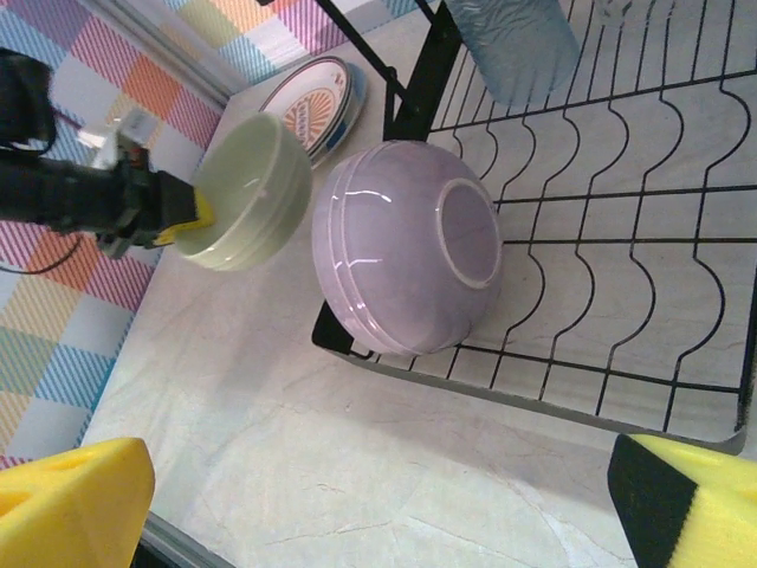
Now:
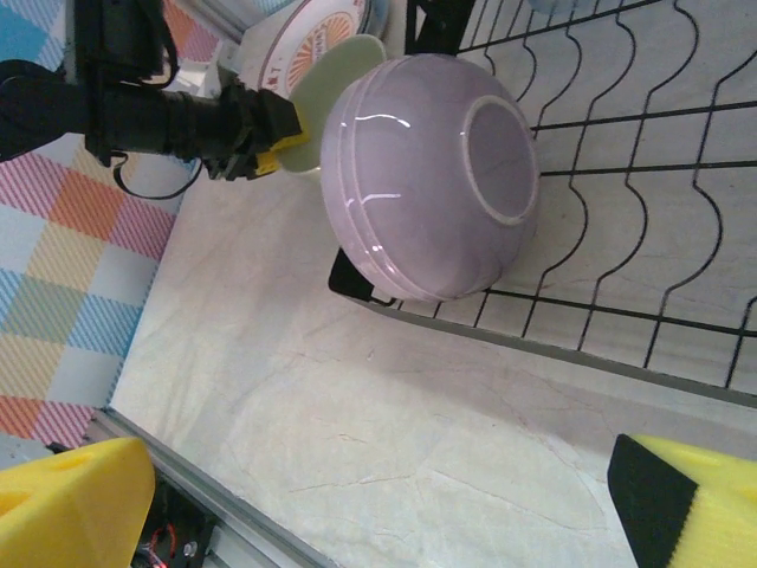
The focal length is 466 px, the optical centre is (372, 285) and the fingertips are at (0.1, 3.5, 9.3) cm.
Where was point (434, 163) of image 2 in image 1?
[412, 234]
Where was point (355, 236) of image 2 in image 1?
[341, 294]
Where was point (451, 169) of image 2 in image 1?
[427, 239]
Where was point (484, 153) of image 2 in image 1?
[455, 226]
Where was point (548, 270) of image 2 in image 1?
[511, 327]
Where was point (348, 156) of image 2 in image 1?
[338, 225]
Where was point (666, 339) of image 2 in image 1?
[614, 390]
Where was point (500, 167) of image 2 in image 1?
[469, 237]
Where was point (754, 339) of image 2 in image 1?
[685, 389]
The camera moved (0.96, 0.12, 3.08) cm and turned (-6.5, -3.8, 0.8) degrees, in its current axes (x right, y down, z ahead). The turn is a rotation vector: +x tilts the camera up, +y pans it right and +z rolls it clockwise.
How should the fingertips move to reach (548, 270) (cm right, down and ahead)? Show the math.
Match in image 1: (511, 327)
Lens distortion: small
With the camera's turn undone = (511, 327) rotated by (6.5, 3.8, -0.8) degrees = (545, 272)
Disparity in x = 545 - 548 = -3 px, too small to triangulate
Estimated depth ≈ 30.6 cm
Right of the camera = (x - centre x) * depth / focal length = (548 - 372) * 30.6 / 466 = 11.6 cm
Down from the camera = (y - centre y) * depth / focal length = (270 - 285) * 30.6 / 466 = -1.0 cm
Offset = (right, down, depth) - fingertips = (11.6, -1.0, 30.6) - (0.1, 3.5, 9.3) = (11.5, -4.5, 21.3) cm
Is that point where the fingertips would close? no
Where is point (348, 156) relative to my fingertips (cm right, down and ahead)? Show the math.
Match in image 1: (338, 225)
Lens distortion: small
With the camera's turn undone = (338, 225) rotated by (6.5, 3.8, -0.8) degrees = (367, 171)
Disparity in x = 367 - 348 = 19 px
Pixels from centre = 367 - 372 = -5 px
Depth = (focal length * move right - pixels from centre * move ahead) / disparity = (466 * 0.96 - (-5) * 3.08) / 19 = (447.36 - (-15.4)) / 19 = 462.76 / 19 = 24.4 cm
Right of the camera = (x - centre x) * depth / focal length = (348 - 372) * 24.4 / 466 = -1.3 cm
Down from the camera = (y - centre y) * depth / focal length = (156 - 285) * 24.4 / 466 = -6.8 cm
Offset = (right, down, depth) - fingertips = (-1.3, -6.8, 24.4) - (0.1, 3.5, 9.3) = (-1.4, -10.3, 15.1) cm
Is that point where the fingertips would close? no
